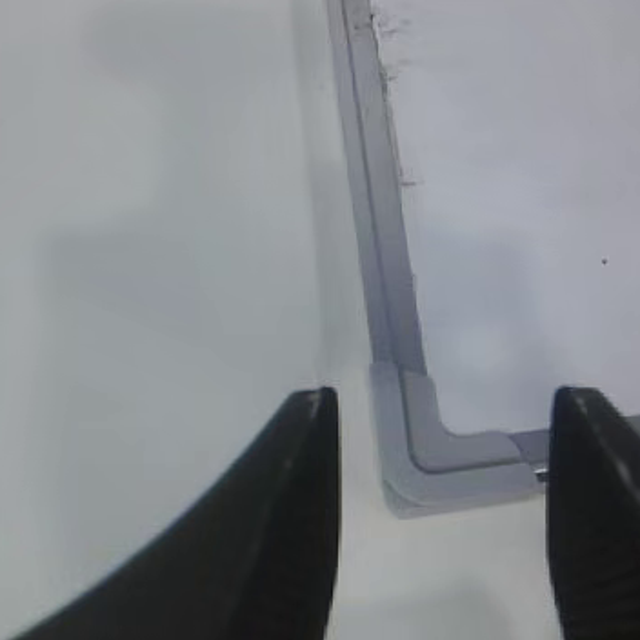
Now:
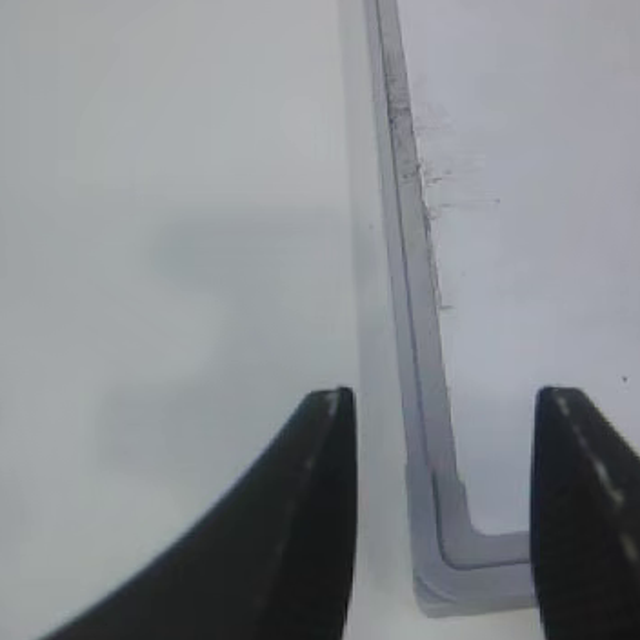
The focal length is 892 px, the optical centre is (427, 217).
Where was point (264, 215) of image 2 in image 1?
[196, 75]
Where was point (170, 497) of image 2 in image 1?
[113, 402]
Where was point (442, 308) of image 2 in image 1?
[404, 184]
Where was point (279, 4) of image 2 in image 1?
out of view
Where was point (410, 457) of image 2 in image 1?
[373, 353]
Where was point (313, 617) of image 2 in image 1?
on the gripper
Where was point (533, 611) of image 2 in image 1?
[508, 511]
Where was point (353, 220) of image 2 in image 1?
[299, 81]
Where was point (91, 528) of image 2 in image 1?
[29, 438]
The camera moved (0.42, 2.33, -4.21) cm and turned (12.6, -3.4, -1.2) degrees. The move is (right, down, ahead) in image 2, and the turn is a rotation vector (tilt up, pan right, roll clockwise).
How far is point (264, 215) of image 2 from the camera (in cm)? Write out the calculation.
In image 1: (196, 75)
Lens distortion: small
With the camera's turn undone = (196, 75) rotated by (-12.6, 3.4, 1.2) degrees = (255, 269)
Disparity in y = 269 − 215 = 54 px
Pixels from centre = 269 − 217 = 52 px
Depth = (focal length × move down − pixels from centre × move ahead) ÷ disparity = (892 × 2.33 − 52 × (-4.21)) ÷ 54 = (2078.36 − (-218.92)) ÷ 54 = 2297.28 ÷ 54 = 42.5 cm
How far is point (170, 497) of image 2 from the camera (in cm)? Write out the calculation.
In image 1: (113, 402)
Lens distortion: small
With the camera's turn undone = (113, 402) rotated by (-12.6, 3.4, 1.2) degrees = (145, 607)
Disparity in y = 607 − 497 = 110 px
Pixels from centre = 607 − 217 = 390 px
Depth = (focal length × move down − pixels from centre × move ahead) ÷ disparity = (892 × 2.33 − 390 × (-4.21)) ÷ 110 = (2078.36 − (-1641.9)) ÷ 110 = 3720.26 ÷ 110 = 33.8 cm
